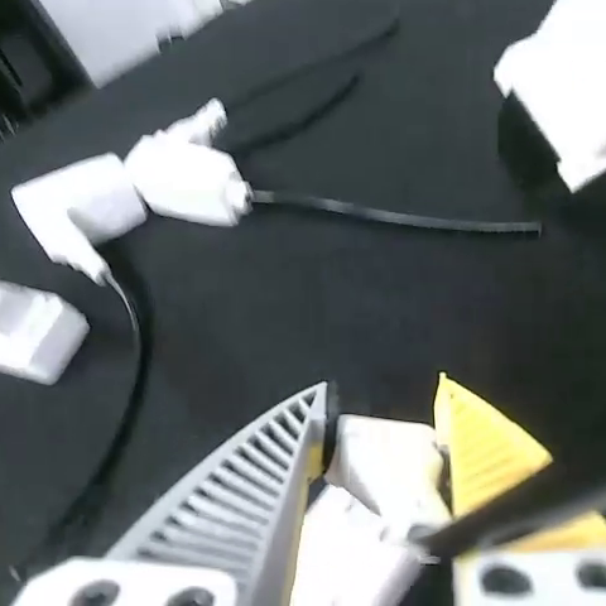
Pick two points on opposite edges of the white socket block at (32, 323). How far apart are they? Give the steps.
Real size ≈ 3.4 cm
Edges: (20, 376), (40, 291)
Apparent size = √((40 − 20)² + (376 − 291)²) = 87 px
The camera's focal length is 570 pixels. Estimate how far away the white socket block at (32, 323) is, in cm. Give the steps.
Depth = focal length × real size ÷ apparent size = 570 × 3.4 ÷ 87 = 22.3 cm
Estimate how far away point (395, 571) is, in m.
0.15
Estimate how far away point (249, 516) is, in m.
0.09
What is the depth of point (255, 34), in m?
0.37
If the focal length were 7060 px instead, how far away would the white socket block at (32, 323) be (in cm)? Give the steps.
Depth = focal length × real size ÷ apparent size = 7060 × 3.4 ÷ 87 = 275.9 cm
